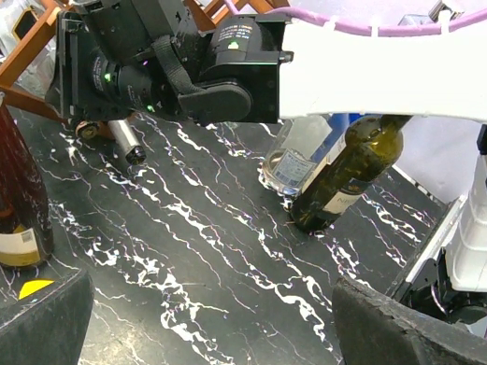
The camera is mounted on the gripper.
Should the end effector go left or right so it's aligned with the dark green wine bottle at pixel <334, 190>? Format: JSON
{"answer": "right"}
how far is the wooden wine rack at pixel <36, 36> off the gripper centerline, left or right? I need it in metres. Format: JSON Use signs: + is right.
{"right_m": -0.186}
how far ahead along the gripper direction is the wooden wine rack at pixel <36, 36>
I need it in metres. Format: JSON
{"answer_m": 0.344}
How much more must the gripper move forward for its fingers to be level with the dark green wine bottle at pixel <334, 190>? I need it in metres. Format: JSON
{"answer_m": 0.313}
